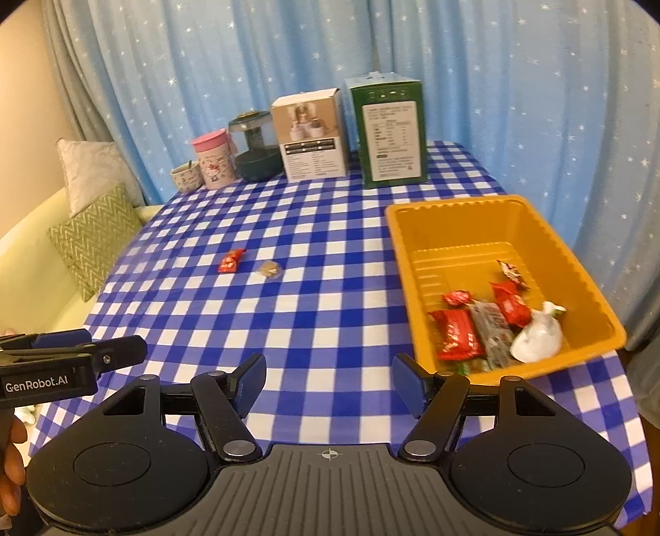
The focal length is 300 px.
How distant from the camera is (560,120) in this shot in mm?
577

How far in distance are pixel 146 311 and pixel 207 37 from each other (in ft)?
2.917

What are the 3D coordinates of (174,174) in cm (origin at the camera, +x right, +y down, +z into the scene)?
(-41.6, -29.8, 71.9)

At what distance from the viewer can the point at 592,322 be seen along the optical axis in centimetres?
23.1

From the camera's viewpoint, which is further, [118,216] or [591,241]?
[118,216]

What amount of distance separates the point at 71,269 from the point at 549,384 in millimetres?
1560

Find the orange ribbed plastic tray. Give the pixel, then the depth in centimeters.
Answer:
(466,215), 39.3 centimeters

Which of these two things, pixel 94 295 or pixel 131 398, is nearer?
pixel 131 398

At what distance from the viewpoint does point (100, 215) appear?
1.021 metres

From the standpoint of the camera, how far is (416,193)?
21.24 inches

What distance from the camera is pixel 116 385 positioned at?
0.332 m

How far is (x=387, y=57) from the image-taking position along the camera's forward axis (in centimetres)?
65.3

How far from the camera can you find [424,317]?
26.3cm

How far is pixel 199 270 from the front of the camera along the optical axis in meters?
0.485

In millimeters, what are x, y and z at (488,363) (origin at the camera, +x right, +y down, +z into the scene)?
(153, 75, 261)

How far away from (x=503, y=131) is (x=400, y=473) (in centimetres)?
92.9

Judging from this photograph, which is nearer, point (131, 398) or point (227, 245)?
point (131, 398)

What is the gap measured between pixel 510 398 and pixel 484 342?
231 millimetres
